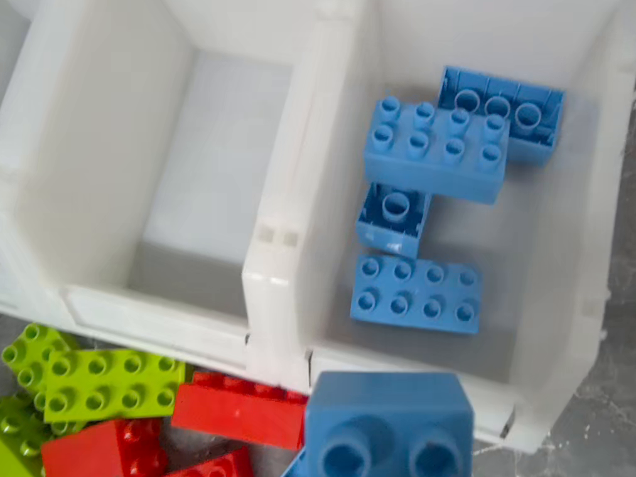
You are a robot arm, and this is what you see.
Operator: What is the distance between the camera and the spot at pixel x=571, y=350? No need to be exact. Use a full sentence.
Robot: Looking through the camera, the spot at pixel x=571, y=350 is about 13 cm away.
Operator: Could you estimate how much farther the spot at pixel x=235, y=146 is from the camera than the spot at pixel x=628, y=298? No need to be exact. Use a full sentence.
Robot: Taking the spot at pixel x=628, y=298 as the reference, the spot at pixel x=235, y=146 is farther away by 7 cm.
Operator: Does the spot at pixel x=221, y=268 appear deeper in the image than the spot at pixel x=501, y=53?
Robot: yes
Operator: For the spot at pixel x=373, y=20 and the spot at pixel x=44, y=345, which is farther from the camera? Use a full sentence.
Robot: Between the spot at pixel x=373, y=20 and the spot at pixel x=44, y=345, the more distant from the lens is the spot at pixel x=44, y=345.
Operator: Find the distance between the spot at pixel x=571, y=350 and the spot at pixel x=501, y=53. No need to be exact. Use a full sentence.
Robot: A string stretched from the spot at pixel x=571, y=350 to the spot at pixel x=501, y=53 would measure 14 cm.
